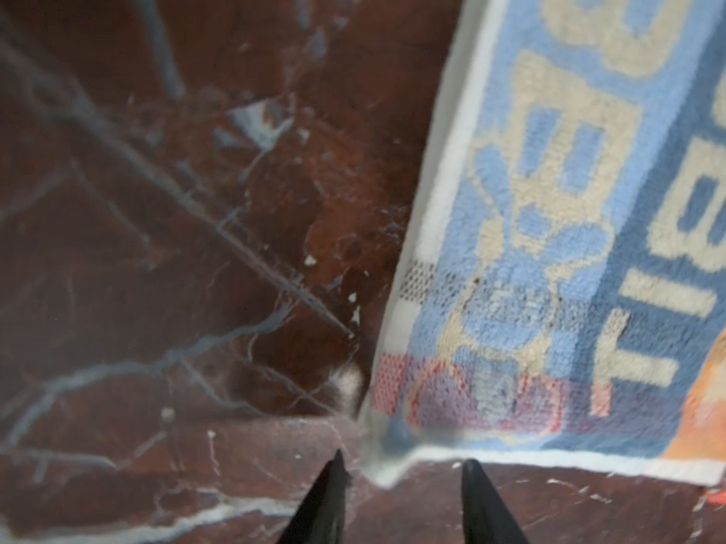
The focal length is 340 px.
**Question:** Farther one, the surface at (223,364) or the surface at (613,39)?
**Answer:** surface at (223,364)

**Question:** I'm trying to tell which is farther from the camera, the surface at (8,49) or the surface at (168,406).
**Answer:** surface at (168,406)

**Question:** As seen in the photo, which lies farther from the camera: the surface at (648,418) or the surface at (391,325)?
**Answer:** surface at (648,418)

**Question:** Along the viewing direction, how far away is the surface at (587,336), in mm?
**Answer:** 100

